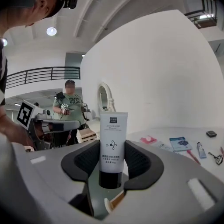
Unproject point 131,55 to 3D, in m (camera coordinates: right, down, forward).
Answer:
(0.251, -0.744, 0.685)

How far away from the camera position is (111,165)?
87 millimetres

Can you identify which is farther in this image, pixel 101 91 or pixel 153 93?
pixel 101 91

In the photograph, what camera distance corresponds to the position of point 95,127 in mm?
1012

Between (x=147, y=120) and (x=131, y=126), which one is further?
(x=131, y=126)

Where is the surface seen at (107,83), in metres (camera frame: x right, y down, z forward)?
(-0.101, -0.558, 1.243)

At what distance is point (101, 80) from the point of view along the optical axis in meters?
1.400

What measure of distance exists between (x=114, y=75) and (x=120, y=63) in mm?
216

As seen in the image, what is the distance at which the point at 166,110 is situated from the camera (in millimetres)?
517

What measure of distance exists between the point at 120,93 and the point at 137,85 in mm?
309

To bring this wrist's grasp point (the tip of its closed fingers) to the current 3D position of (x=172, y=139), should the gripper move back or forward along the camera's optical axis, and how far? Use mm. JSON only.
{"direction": "forward", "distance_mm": 234}

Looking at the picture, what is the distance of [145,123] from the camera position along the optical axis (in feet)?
2.422

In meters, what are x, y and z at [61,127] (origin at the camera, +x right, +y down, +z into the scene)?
(-0.131, 0.040, 0.147)

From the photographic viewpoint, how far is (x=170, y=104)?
0.478 m

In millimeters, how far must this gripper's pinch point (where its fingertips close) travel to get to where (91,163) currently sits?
46

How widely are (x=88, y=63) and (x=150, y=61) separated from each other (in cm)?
211.0

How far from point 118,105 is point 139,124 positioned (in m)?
0.457

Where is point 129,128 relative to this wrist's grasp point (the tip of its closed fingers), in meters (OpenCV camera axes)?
(0.274, 0.202, 0.870)

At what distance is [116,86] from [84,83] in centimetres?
200.5

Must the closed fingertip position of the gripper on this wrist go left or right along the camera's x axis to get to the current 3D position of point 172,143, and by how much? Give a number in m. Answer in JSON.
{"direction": "right", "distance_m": 0.383}

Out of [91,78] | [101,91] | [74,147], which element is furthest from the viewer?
[91,78]

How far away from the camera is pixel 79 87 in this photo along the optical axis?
3.335 metres

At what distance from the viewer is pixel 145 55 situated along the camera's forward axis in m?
0.545

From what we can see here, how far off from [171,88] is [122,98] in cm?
65.0

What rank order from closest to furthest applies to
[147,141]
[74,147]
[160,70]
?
[74,147], [147,141], [160,70]

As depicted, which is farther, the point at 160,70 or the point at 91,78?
the point at 91,78

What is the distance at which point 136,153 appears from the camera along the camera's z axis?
0.068 metres
